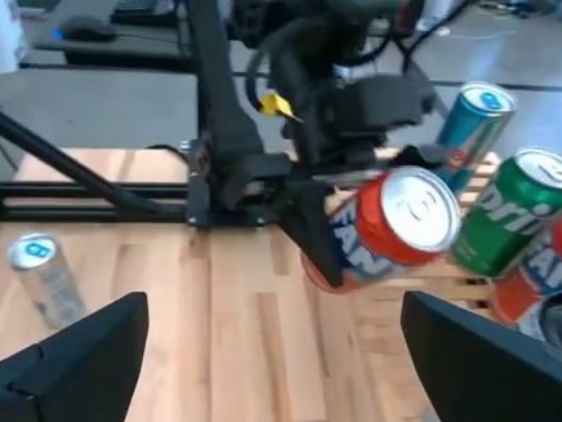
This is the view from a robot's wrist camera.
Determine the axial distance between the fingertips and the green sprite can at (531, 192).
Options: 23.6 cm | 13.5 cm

23.6 cm

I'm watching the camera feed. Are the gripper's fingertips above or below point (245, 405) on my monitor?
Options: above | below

above

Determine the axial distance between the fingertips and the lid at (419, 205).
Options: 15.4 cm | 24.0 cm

15.4 cm

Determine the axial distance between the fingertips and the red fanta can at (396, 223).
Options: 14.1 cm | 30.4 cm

14.1 cm

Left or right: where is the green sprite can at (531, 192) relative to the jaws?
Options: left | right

right

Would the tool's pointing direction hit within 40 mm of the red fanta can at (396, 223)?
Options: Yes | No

No

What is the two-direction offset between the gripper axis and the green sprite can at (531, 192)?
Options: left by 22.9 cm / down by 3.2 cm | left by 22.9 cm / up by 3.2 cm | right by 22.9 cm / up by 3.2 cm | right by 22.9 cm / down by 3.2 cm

right by 22.9 cm / down by 3.2 cm

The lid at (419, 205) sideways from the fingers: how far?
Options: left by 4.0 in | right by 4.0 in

right by 4.0 in

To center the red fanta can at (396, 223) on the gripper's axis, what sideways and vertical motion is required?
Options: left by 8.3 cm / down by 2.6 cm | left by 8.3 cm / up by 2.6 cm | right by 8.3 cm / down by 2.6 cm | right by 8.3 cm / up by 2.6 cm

right by 8.3 cm / down by 2.6 cm

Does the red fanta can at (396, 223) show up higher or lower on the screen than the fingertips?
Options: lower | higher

higher

